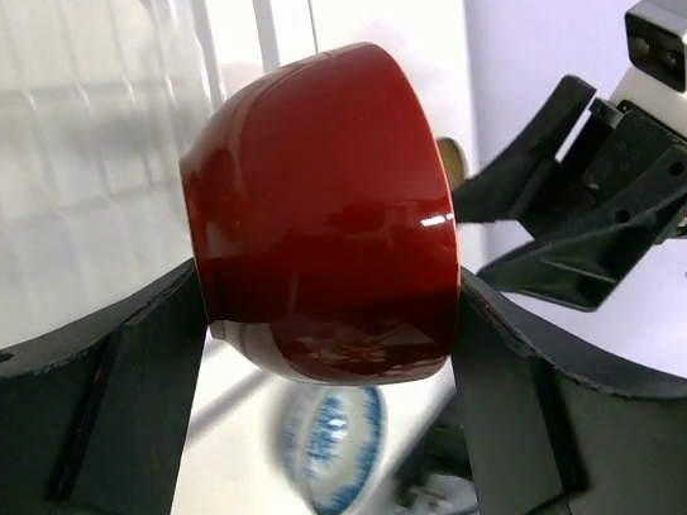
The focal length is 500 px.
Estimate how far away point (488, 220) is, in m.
0.323
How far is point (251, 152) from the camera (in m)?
0.123
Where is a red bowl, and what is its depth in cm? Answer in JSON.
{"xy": [318, 198], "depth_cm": 11.6}
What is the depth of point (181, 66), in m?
0.348
